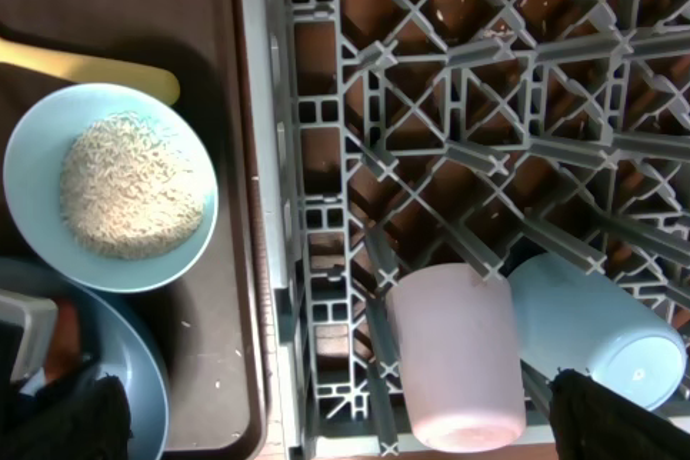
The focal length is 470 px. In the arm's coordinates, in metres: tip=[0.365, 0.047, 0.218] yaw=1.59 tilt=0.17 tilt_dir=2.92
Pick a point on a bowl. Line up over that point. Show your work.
Bowl: pixel (79, 105)
Spot straight below the gripper: (318, 212)
Offset right in the picture ≈ -0.133 m
Offset up in the picture ≈ 0.067 m
Picture right, in the arm's axes = (cos(yaw), sin(yaw)) = (cos(1.59), sin(1.59)) = (-0.019, 1.000)
Picture up, in the arm's axes = (-sin(yaw), cos(yaw)) = (-1.000, -0.019)
Move = offset right × picture right + offset up × picture up = -0.133 × (-0.019, 1.000) + 0.067 × (-1.000, -0.019) = (-0.064, -0.134) m
New position = tip + move = (0.365, 0.047) + (-0.064, -0.134) = (0.301, -0.087) m
Distance to move = √((-0.064)² + (-0.134)²) = 0.148 m
Already lined up (within 0.02 m)? 0.148 ≥ 0.02, so no
